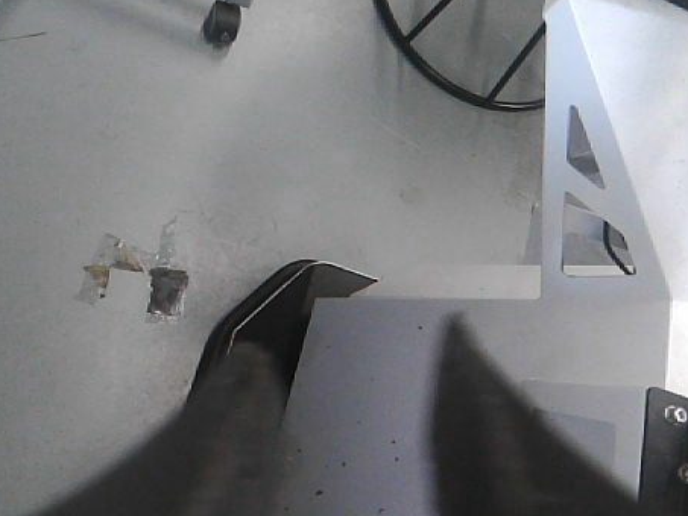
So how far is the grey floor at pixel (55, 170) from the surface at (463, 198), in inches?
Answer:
Around 25.6 in, point to point.
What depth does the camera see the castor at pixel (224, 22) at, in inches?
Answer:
43.6 in, roughly.
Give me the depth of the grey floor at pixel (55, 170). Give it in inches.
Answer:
It's 40.4 in away.
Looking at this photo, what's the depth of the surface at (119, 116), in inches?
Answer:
Close to 42.3 in.
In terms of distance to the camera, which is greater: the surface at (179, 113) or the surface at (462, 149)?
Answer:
Farther: the surface at (462, 149)
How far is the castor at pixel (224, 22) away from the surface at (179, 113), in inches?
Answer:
The distance is about 6.0 in.
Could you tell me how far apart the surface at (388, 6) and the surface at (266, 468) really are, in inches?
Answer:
About 51.0 in, straight-line.
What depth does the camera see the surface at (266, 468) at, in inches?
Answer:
Maybe 3.9 in.
